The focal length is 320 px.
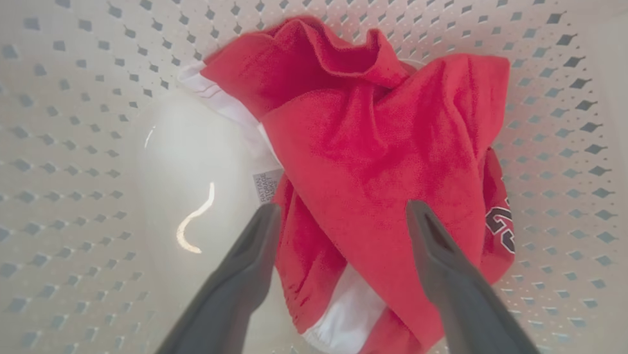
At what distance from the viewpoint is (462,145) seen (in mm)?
158

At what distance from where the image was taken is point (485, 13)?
175 mm

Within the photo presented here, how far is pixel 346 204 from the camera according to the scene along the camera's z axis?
165 millimetres

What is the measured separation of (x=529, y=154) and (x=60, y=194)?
0.273 metres

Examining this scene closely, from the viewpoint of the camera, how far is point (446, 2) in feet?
0.610

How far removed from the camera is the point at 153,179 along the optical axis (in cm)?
23.4

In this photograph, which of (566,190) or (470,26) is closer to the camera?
(566,190)

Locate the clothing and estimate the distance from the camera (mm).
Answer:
[376,154], 172 mm

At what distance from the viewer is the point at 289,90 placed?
200 mm

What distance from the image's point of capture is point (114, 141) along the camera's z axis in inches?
8.80

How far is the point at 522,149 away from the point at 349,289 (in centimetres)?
13.5

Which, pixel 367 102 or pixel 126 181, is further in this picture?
pixel 126 181

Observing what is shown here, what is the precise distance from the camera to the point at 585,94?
0.470 ft

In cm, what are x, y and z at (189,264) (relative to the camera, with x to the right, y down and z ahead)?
(-9.0, 6.4, 23.8)

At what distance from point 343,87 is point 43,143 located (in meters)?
0.167

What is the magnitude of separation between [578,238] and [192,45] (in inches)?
10.23

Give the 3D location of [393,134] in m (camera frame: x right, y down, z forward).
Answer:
(0.045, -0.024, 0.173)

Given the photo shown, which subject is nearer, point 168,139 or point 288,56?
point 288,56
